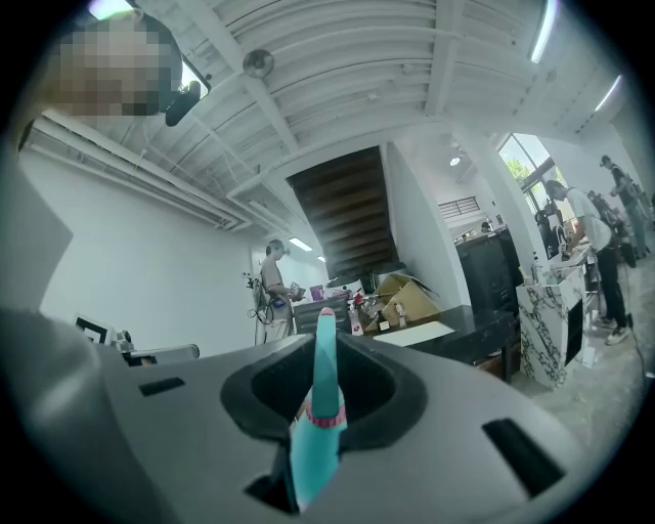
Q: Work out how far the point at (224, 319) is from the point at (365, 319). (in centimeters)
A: 180 cm
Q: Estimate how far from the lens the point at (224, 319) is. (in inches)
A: 70 in
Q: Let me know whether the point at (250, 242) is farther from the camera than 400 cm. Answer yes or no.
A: No
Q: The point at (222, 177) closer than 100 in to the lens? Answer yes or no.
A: Yes
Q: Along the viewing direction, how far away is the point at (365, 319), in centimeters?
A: 126 cm
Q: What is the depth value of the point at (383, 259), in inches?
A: 113 in
